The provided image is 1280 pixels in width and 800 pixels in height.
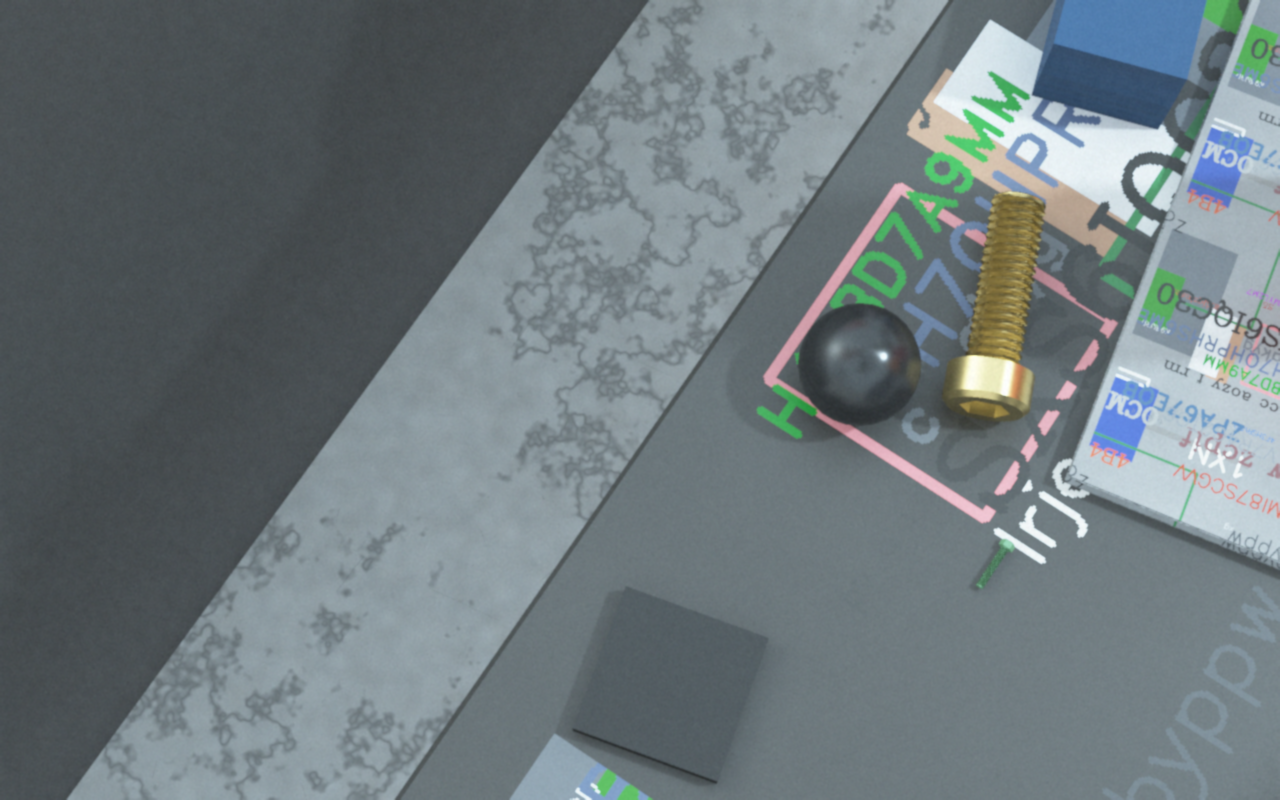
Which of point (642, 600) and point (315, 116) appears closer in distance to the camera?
point (642, 600)

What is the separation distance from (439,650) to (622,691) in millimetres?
811

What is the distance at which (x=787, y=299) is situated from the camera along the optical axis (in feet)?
3.04

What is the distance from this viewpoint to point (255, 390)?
1.49m

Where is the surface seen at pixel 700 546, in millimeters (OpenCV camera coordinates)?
(21, 51, 901)

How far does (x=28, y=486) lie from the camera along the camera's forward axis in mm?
1238

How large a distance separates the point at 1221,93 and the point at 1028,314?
0.12 meters

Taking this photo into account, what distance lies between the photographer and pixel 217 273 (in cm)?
130.6

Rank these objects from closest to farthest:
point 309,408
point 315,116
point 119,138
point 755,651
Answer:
point 755,651
point 119,138
point 315,116
point 309,408

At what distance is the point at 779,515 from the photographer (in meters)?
0.90

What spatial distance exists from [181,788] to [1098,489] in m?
0.90

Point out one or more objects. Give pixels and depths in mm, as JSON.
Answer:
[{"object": "bolt", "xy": [1000, 316], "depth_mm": 901}]

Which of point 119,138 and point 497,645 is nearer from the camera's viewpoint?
point 119,138

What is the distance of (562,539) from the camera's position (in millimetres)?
1699

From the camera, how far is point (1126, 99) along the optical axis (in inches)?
36.56

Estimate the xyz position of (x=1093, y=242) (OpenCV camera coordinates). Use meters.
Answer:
(0.164, -0.057, 0.934)

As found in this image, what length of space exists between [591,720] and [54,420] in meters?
0.44

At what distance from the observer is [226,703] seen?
166.6cm
